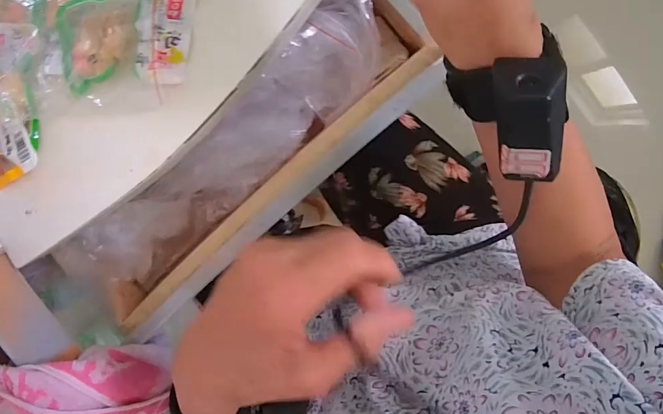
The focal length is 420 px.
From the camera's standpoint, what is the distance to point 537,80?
152mm

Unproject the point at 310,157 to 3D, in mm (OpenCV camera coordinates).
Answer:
(-17, -40, 342)

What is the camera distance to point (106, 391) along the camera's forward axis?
0.31 metres

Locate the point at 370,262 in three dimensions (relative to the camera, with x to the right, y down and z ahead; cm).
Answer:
(1.9, 2.7, 20.3)

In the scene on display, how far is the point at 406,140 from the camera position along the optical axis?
41.5cm

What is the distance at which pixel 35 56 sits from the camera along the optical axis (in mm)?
281

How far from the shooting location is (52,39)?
27.7 centimetres

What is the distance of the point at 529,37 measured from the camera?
0.17m

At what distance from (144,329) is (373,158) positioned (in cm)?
28.8

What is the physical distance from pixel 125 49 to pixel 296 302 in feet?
0.69

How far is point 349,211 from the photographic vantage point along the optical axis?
1.591ft

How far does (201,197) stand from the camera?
40.4 cm

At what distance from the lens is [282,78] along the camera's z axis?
36.5 cm

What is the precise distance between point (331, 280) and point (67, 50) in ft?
0.89

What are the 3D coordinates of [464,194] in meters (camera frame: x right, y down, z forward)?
(0.134, -0.012, 0.409)
